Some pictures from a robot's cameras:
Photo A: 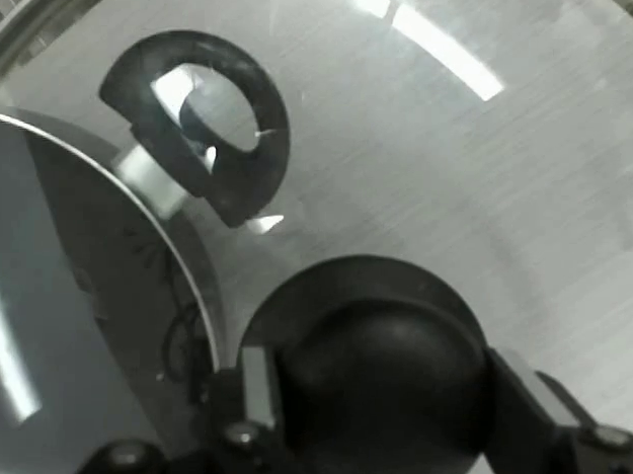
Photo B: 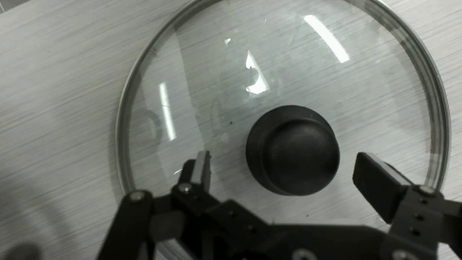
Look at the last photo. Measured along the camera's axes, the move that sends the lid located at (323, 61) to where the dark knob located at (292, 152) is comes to 3.4 cm left, 6.9 cm down and 4.4 cm back.
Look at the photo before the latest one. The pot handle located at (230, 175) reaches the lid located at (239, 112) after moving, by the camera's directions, 0.3 cm right, 1.8 cm up and 0.2 cm back.
